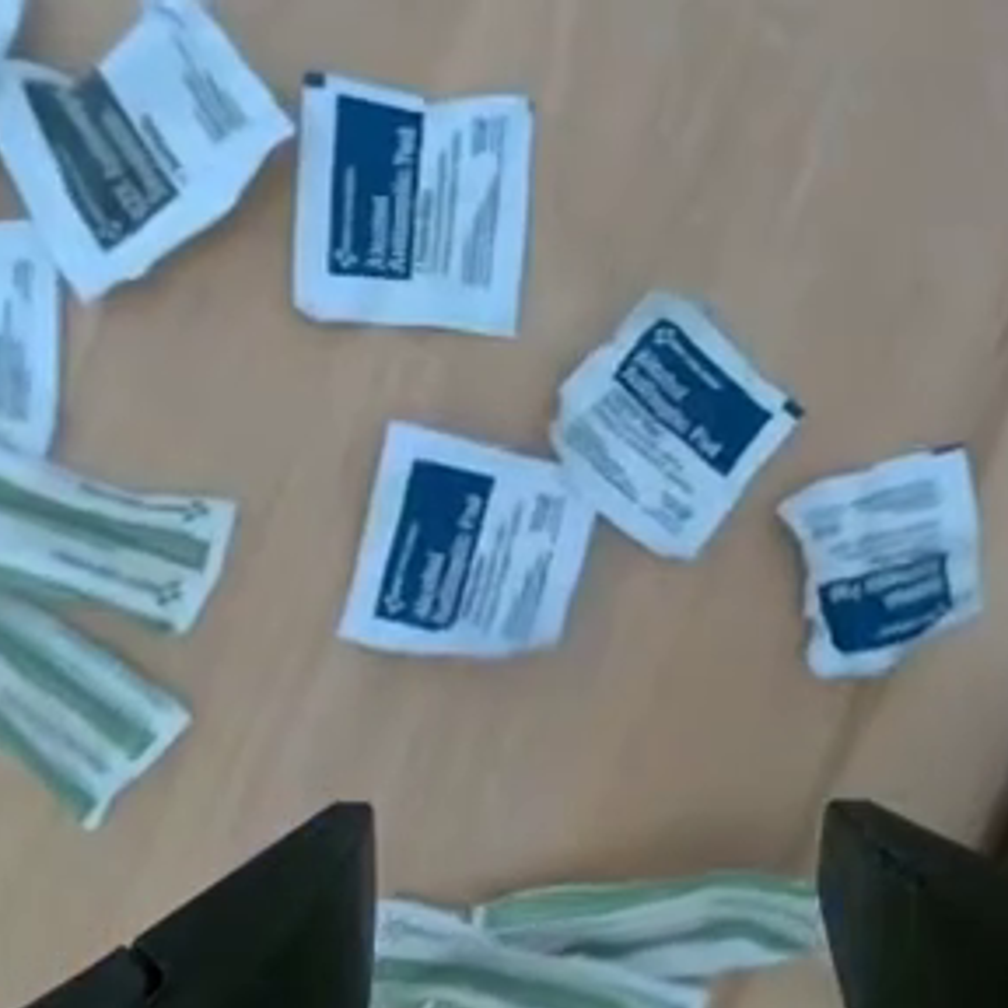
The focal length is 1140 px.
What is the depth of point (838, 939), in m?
0.10
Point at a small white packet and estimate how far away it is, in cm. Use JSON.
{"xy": [414, 162], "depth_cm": 23.5}
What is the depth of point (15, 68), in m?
0.22
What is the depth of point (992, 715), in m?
0.27
